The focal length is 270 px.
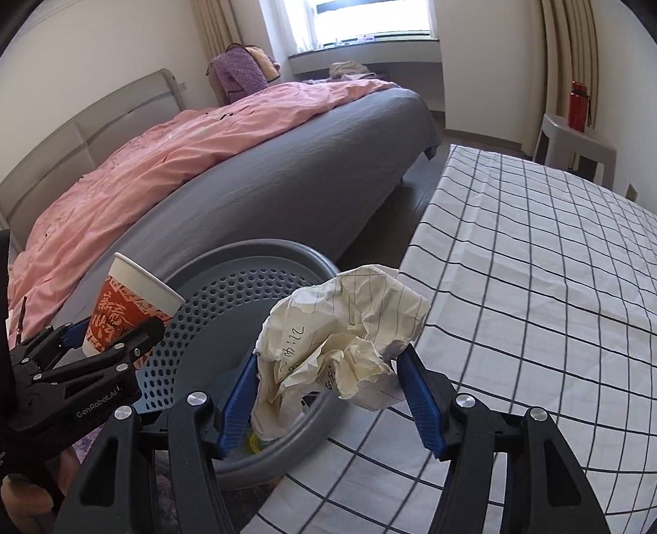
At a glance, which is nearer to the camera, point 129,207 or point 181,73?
point 129,207

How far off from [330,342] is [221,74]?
1978 millimetres

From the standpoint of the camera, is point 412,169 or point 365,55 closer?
point 412,169

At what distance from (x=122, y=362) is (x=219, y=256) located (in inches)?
8.55

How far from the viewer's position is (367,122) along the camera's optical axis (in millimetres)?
641

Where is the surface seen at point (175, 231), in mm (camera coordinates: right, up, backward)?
(-235, 57, -360)

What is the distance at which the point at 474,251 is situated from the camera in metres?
0.25

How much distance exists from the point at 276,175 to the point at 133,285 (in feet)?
1.18

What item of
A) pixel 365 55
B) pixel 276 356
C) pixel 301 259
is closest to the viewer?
pixel 276 356

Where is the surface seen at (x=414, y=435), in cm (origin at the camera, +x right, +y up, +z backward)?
(5.8, -11.3, -14.8)

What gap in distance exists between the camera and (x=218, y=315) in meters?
0.35

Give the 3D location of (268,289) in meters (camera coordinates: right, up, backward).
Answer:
(-0.078, -0.029, -0.343)

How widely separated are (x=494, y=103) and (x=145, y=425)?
2.04 meters

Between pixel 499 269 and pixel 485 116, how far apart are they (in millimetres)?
1797

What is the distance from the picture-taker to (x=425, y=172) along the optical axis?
132.0cm

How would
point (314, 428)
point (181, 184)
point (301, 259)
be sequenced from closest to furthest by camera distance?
point (314, 428) → point (301, 259) → point (181, 184)

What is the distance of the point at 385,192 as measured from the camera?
779mm

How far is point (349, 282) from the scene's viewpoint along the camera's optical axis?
12.4 cm

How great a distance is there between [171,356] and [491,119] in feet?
6.73

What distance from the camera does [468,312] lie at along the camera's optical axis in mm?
209

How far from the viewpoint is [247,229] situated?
0.41 meters

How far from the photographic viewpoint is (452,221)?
0.29m

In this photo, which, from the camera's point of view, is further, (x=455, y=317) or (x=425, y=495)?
(x=455, y=317)
